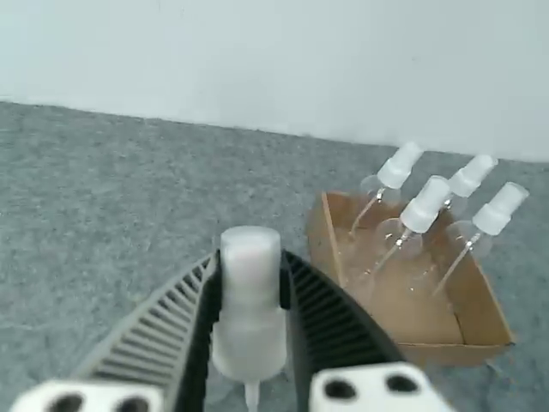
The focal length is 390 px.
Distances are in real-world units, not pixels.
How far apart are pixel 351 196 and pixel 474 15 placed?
0.277 m

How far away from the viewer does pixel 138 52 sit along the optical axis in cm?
45.2

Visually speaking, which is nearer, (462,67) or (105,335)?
(105,335)

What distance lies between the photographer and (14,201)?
0.383 metres

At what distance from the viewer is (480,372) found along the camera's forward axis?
373 millimetres

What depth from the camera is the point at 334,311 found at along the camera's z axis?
100mm

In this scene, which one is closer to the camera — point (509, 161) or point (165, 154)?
point (165, 154)

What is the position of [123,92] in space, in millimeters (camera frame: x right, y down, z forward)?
(-187, -145, 485)

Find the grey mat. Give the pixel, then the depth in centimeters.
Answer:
(104, 190), 41.6 centimeters

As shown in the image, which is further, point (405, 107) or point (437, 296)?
point (405, 107)

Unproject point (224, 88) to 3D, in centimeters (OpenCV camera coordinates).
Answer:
(-6.3, -15.4, 50.1)

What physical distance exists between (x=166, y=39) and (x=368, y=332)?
1.452 ft

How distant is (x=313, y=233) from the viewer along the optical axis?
423 mm

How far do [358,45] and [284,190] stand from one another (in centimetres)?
20.2

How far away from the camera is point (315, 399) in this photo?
0.070 metres

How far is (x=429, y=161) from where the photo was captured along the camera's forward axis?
1.979 feet

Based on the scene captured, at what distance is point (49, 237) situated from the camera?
0.364m

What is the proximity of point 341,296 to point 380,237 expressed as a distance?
0.822ft
